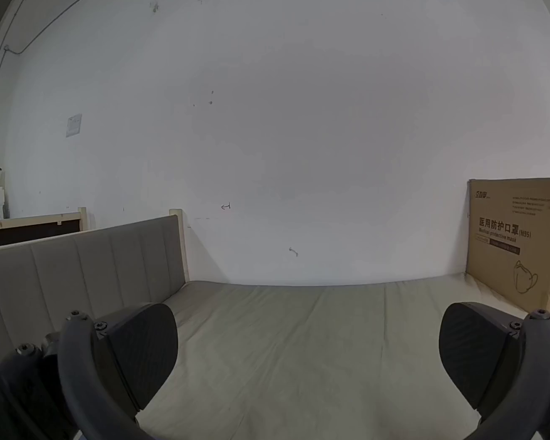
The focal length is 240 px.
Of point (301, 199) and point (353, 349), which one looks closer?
point (353, 349)

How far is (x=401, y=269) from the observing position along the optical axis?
1.067m

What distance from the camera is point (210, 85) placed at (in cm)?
112.2

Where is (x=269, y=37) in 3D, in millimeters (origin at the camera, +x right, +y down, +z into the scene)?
(-65, -972, 1027)

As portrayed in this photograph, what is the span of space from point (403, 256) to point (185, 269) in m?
1.132

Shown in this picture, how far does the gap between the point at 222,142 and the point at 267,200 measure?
37.4cm

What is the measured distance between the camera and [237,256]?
1.213 meters

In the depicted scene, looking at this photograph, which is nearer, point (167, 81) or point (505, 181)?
point (505, 181)

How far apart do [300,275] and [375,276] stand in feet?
1.213

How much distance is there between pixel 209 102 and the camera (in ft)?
3.724

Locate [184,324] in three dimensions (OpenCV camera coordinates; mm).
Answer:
(-340, 389, 801)

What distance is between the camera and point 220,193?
118.6 cm

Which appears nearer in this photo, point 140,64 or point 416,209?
point 416,209

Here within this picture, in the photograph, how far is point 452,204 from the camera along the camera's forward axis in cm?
97.1

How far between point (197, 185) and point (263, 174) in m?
0.361

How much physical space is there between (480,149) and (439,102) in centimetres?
34.3

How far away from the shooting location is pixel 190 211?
4.036 ft

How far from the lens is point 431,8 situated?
2.602 ft

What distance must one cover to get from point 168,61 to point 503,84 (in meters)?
2.048

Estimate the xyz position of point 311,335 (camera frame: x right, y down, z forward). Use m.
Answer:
(0.107, 0.380, 0.723)

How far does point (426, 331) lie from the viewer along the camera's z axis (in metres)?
0.616
